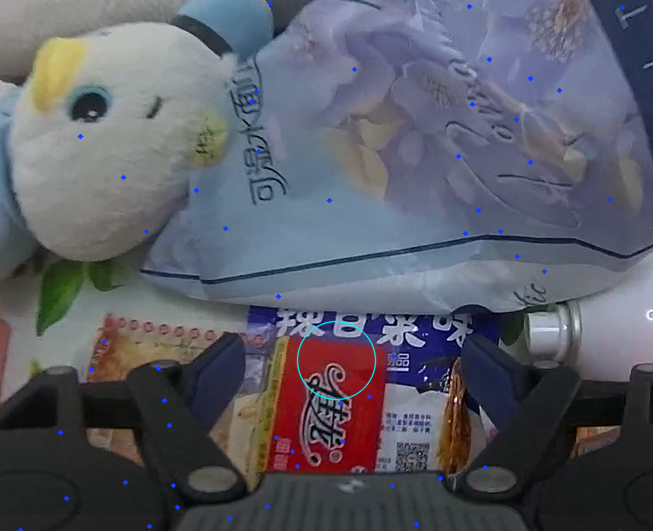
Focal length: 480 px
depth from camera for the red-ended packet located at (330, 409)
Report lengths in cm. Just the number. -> 18.0
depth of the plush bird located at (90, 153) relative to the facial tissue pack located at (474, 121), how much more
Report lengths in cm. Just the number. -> 5.1
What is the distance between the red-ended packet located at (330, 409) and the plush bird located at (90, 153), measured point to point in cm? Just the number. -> 14.8
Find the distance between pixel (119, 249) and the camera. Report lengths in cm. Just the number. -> 22.1
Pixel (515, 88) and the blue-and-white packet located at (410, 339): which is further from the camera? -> blue-and-white packet located at (410, 339)
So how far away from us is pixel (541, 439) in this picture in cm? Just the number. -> 6.7
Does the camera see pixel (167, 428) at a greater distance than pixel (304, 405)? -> No.
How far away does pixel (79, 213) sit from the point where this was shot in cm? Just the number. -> 19.5
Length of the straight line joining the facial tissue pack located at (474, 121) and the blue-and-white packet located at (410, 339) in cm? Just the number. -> 8.8
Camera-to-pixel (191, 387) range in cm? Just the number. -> 9.5
